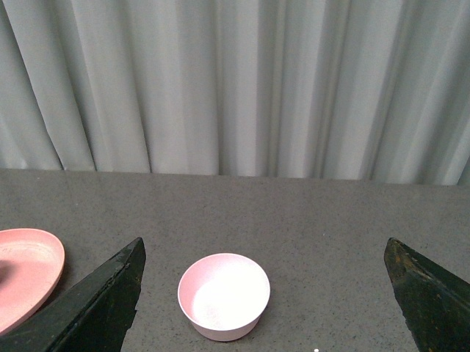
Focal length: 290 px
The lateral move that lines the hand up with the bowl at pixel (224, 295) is 2.5 centimeters to the left.
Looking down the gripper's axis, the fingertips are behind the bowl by 20.7 centimeters.
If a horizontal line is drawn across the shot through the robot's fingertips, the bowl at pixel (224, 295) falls below it.
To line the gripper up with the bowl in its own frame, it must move 29.1 centimeters down.
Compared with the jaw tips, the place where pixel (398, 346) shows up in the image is lower.
